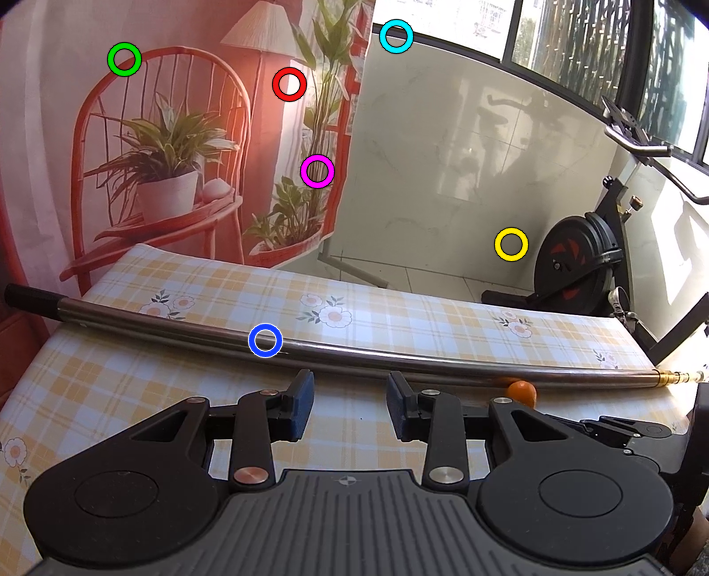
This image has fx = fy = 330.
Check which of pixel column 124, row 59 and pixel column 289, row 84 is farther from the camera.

pixel column 289, row 84

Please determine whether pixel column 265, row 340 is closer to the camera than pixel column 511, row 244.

Yes.

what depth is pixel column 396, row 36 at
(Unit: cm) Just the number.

95.0

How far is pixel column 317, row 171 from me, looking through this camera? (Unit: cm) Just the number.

95.1

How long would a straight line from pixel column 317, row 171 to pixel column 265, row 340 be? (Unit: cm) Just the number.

78.4

